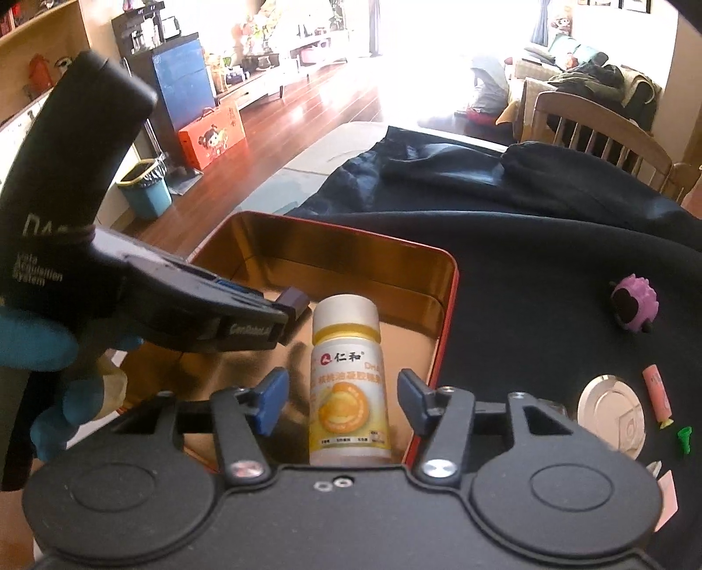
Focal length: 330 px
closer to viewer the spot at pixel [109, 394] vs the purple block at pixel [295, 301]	spot at pixel [109, 394]
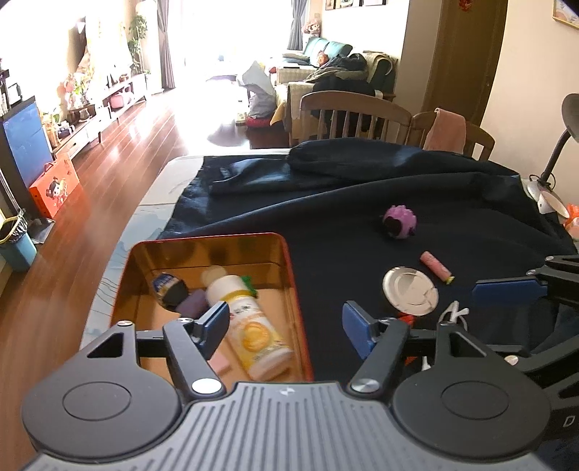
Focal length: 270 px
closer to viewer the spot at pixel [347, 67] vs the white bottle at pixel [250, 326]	white bottle at pixel [250, 326]
